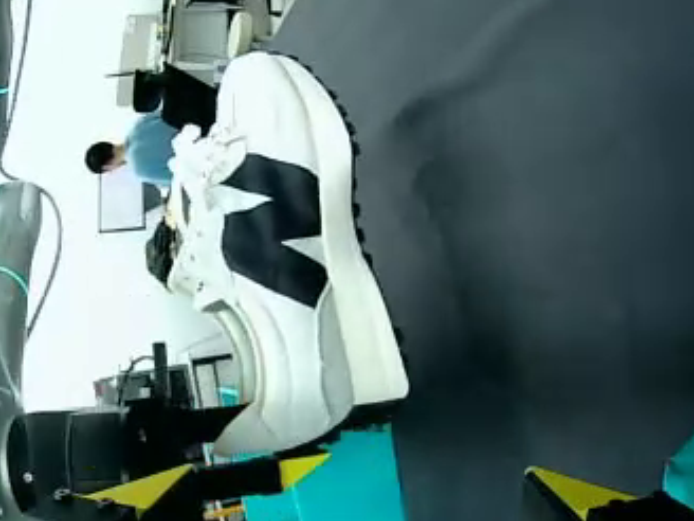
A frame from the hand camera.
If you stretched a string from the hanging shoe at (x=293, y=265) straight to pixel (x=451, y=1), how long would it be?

31.7 centimeters.

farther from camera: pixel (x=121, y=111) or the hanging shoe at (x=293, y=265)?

Pixel (x=121, y=111).

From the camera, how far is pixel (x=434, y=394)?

44.1 centimeters.

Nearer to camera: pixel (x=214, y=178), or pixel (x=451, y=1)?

Pixel (x=214, y=178).

